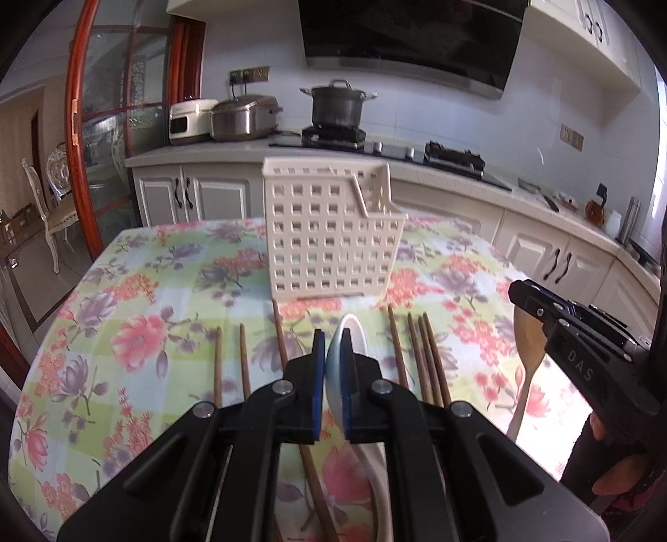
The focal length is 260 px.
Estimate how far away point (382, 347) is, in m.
0.252
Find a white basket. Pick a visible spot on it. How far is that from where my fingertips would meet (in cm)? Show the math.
Where the fingertips would meet: at (331, 341), depth ≈ 13.1 cm
White basket: at (334, 224), depth ≈ 25.1 cm
Forward = object depth - fingertip depth = 25.1 - 13.1 = 12.0 cm
Right of the fingertips ≈ 0.2 cm
Down from the fingertips ≈ -8.4 cm
Straight-line distance = sqrt(forward^2 + right^2 + down^2) = sqrt(12.0^2 + 0.2^2 + (-8.4)^2) = 14.6 cm
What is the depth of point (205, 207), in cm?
89.0
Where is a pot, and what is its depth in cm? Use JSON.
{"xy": [251, 115], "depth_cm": 87.9}
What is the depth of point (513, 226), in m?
0.636
